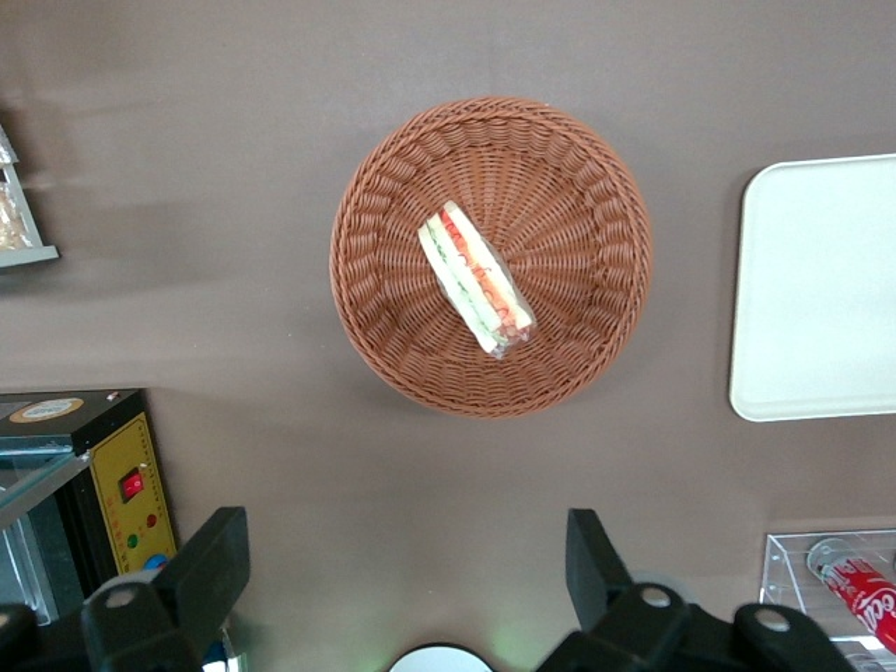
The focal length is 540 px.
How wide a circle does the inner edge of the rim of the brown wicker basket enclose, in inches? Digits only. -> 10.8
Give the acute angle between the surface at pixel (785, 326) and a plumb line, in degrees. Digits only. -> 90
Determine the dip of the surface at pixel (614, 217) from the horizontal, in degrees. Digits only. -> 63
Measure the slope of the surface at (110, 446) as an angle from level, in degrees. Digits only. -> 88
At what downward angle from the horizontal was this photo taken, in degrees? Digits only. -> 74
